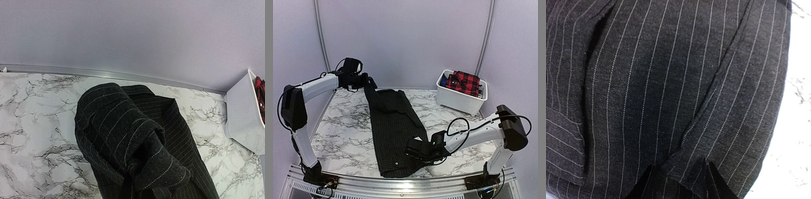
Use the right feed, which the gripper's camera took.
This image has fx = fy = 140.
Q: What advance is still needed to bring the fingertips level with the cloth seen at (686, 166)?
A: 1 cm
